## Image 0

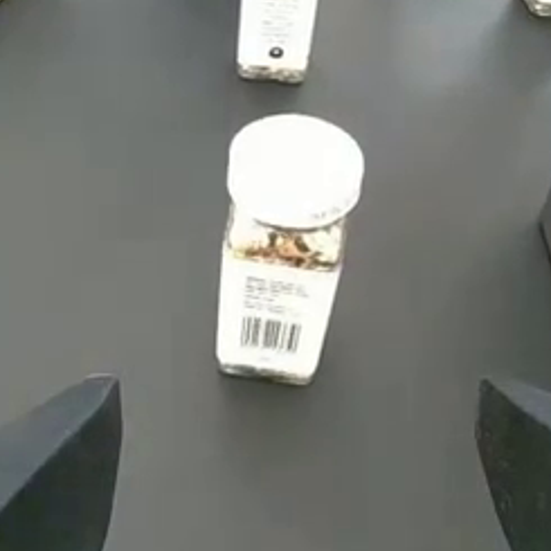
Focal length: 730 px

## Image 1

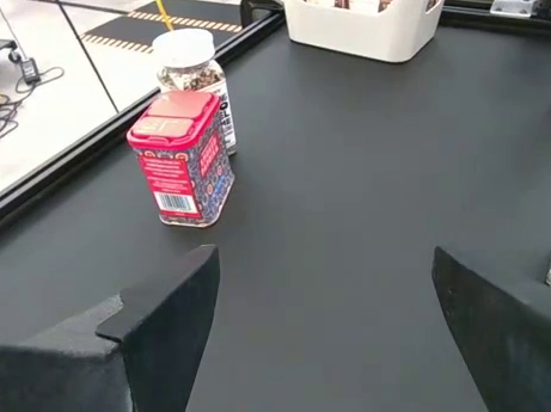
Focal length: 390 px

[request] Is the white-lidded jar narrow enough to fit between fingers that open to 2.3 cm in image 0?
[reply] no
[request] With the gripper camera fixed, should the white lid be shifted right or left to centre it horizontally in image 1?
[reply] right
